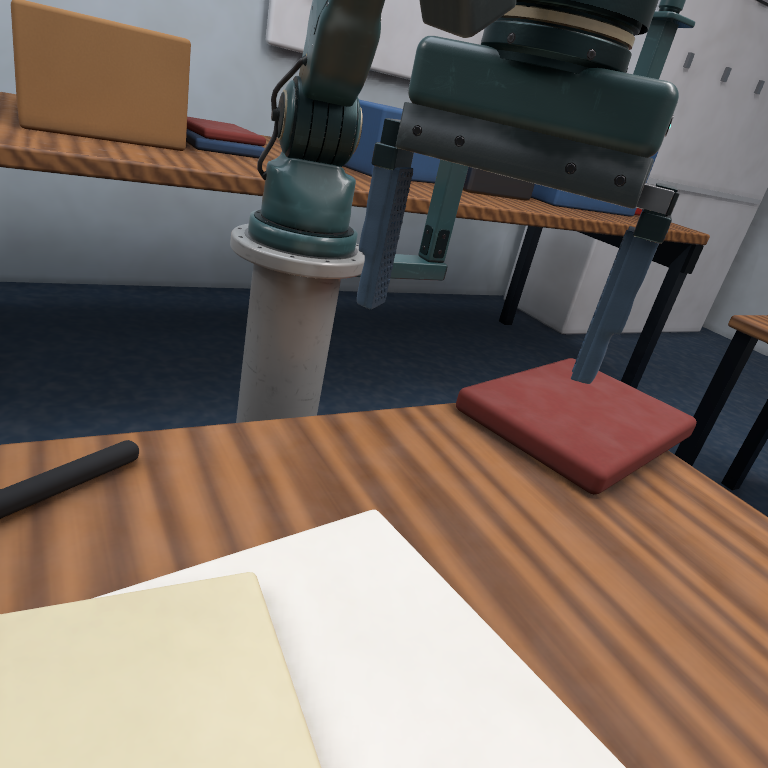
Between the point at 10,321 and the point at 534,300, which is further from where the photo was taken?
the point at 534,300

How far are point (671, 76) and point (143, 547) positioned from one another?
3.600 meters

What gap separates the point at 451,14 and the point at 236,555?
0.387 meters

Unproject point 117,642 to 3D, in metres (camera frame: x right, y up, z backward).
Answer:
(-0.157, -0.152, -0.347)

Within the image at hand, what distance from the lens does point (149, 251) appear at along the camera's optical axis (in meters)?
2.942

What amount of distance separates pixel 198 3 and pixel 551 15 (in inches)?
114.21

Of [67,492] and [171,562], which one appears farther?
[67,492]

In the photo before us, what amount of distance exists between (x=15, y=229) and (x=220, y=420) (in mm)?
1472

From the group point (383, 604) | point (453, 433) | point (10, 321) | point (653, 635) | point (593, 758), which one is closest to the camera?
point (593, 758)

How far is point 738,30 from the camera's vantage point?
3.179 metres

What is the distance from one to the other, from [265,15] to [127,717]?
10.007ft

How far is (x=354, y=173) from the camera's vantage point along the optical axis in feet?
6.539

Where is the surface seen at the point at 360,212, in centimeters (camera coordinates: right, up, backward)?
(-13.6, 98.9, -339.7)

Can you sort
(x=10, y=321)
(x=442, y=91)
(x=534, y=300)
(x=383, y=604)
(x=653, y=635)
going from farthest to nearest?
(x=534, y=300)
(x=10, y=321)
(x=653, y=635)
(x=383, y=604)
(x=442, y=91)

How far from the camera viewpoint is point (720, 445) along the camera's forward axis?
270.1 centimetres

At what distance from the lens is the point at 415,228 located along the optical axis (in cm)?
362.8

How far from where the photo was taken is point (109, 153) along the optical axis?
1404 millimetres

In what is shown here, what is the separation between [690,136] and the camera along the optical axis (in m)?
3.393

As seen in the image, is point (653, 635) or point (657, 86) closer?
point (657, 86)

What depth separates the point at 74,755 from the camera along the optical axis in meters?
0.289

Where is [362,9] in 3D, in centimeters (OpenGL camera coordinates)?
(-2.1, 35.9, -56.5)

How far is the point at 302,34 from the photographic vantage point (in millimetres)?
2740

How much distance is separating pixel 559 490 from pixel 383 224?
0.463 m
